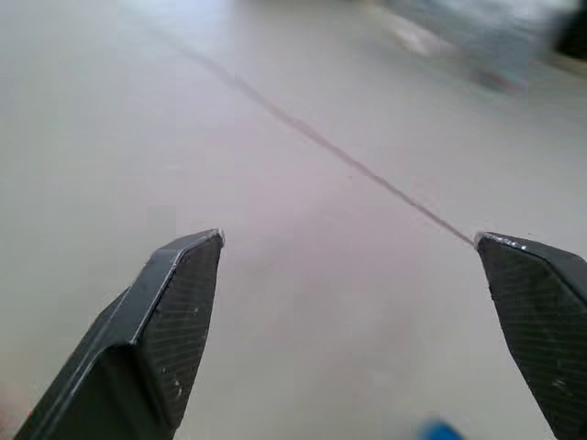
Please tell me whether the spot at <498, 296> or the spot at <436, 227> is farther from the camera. Of the spot at <498, 296> and the spot at <436, 227>, the camera is farther from the spot at <436, 227>.
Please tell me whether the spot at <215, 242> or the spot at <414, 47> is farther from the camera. Of the spot at <215, 242> and the spot at <414, 47>, the camera is farther from the spot at <414, 47>.
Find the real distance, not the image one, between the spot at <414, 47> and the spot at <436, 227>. The Euclidean distance from the spot at <414, 47> to the spot at <436, 227> measures 23.9 centimetres.
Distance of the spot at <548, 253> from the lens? The spot at <548, 253> lies at roughly 7.4 centimetres from the camera.
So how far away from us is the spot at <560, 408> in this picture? Looking through the camera, the spot at <560, 408> is about 6.8 centimetres away.
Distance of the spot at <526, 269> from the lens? The distance between the lens and the spot at <526, 269> is 7.7 centimetres.
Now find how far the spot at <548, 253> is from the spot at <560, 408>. The real-world distance between the spot at <560, 408> and the spot at <548, 253> is approximately 2.9 centimetres.
